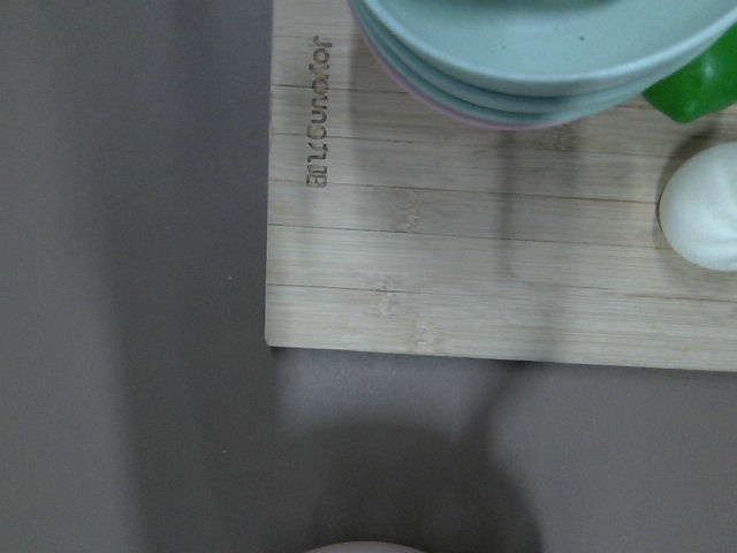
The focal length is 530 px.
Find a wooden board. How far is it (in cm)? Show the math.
Pixel: (449, 239)
Endpoints: (271, 171), (659, 192)
Apparent size = sqrt((659 - 271)^2 + (192 - 171)^2) = 389 px
Actual size ≈ 19.4 cm
Distance from the camera = focal length * actual size / apparent size = 530 * 19.4 / 389 = 26.4 cm
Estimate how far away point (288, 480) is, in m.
0.312
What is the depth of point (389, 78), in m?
0.257
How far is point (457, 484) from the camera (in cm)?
31.2
